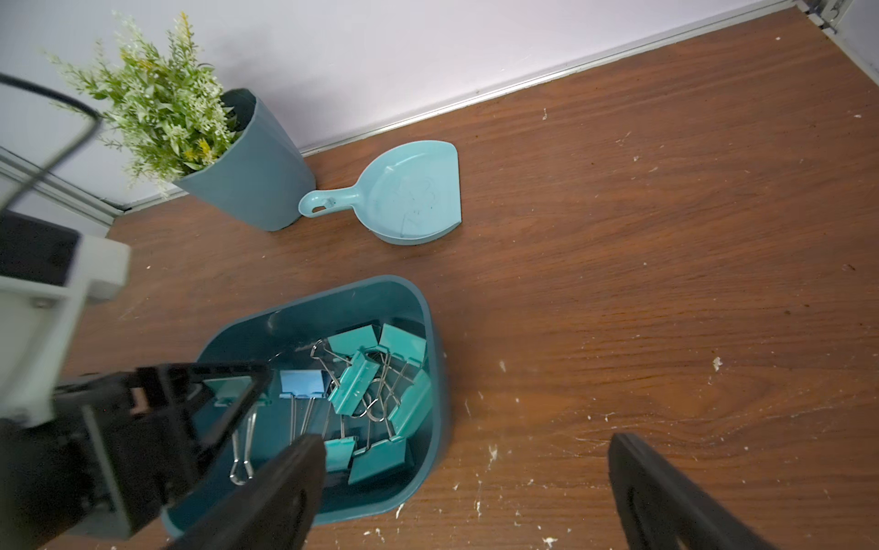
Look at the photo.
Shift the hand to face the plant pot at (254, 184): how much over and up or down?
23.6 cm to the left; 1.5 cm up
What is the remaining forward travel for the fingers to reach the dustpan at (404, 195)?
34.1 cm
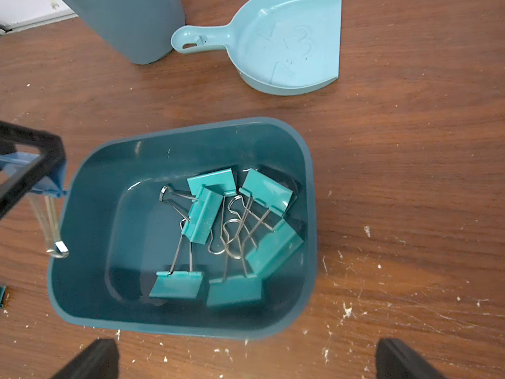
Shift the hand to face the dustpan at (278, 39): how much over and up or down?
5.8 cm to the right; 9.4 cm up
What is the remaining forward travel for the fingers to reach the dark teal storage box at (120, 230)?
21.6 cm
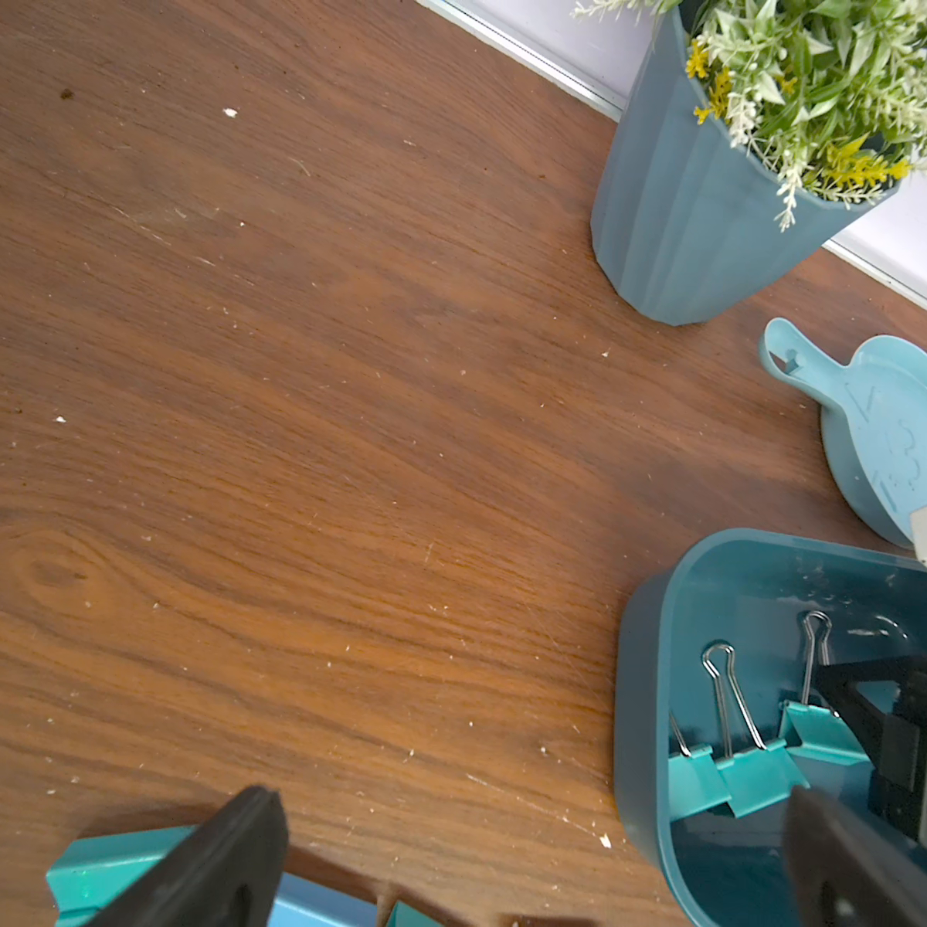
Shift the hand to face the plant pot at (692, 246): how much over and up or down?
8.7 cm to the right; 7.3 cm up
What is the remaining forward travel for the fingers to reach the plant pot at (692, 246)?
23.3 cm
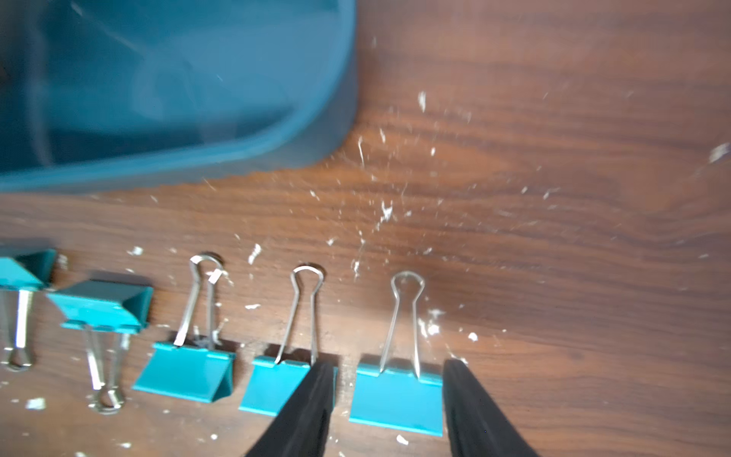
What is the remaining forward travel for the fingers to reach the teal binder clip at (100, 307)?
6.0 cm
